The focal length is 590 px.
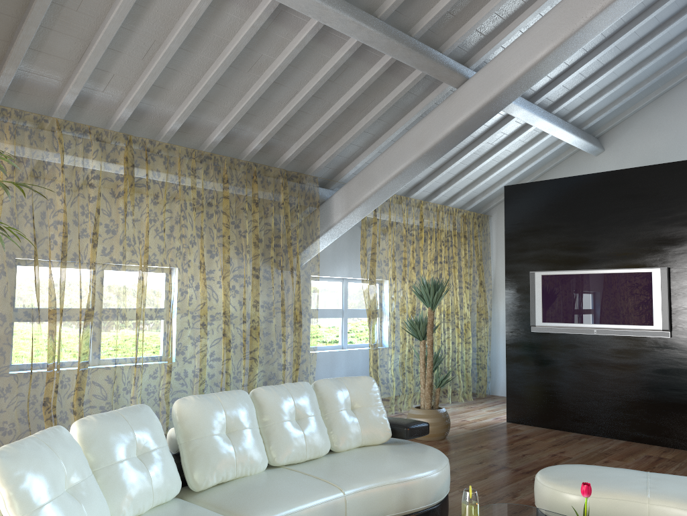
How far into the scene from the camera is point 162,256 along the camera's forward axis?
9.59 metres

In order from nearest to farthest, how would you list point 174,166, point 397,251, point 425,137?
point 425,137
point 174,166
point 397,251

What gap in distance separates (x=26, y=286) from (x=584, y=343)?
7.85m

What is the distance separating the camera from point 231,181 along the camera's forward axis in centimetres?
1050

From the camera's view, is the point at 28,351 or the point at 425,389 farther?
the point at 28,351

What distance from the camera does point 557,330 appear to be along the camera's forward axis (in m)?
6.12

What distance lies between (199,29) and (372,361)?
39.9 feet

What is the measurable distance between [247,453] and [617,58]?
5564 mm

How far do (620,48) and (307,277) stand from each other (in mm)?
7023

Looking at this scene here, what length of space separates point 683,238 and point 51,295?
1630cm

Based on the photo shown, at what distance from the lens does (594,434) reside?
5834 mm

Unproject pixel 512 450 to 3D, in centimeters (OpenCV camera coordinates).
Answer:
(148, 168, 521)

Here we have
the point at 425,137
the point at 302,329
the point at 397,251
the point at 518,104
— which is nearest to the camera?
the point at 425,137

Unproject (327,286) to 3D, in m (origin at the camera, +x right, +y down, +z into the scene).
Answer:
(-0.21, 0.37, 7.63)

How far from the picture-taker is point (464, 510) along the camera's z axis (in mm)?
2515

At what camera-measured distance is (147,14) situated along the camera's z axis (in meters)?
3.91

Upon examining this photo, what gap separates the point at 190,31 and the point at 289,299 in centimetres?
702

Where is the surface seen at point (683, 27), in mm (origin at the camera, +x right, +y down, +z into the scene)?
(3482, -2355, 6097)

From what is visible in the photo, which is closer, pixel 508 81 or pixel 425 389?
pixel 508 81

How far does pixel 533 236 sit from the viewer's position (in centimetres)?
640

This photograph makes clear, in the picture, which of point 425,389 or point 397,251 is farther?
point 397,251

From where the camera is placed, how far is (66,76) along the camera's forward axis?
4.15 metres

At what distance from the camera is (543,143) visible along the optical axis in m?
7.43
